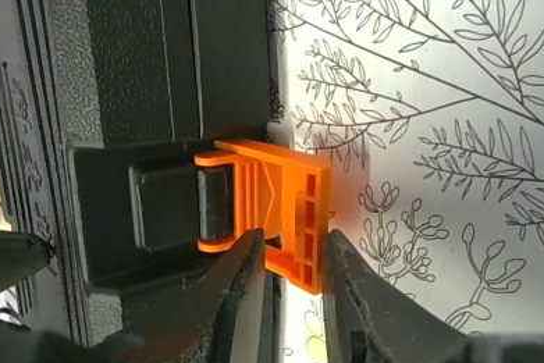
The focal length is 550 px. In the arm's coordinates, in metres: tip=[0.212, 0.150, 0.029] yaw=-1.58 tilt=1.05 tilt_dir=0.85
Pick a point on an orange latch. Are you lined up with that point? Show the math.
Orange latch: at (281, 184)
Spot straight below the gripper: (293, 240)
Gap right in the image ≈ -0.009 m
Gap up in the image ≈ 0.014 m
Image right, in the arm's axes = (cos(yaw), sin(yaw)) = (cos(-1.58), sin(-1.58)) = (-0.009, -1.000)
Image up, in the arm's axes = (-sin(yaw), cos(yaw)) = (1.000, -0.009)
Move = gap right × image right + gap up × image up = -0.009 × (-0.009, -1.000) + 0.014 × (1.000, -0.009) = (0.014, 0.009) m
Goal = tip + move = (0.212, 0.150) + (0.014, 0.009) = (0.226, 0.159) m
Length of the move = √(0.014² + 0.009²) = 0.017 m
Lined up (within 0.02 m)? 0.017 < 0.02, so yes
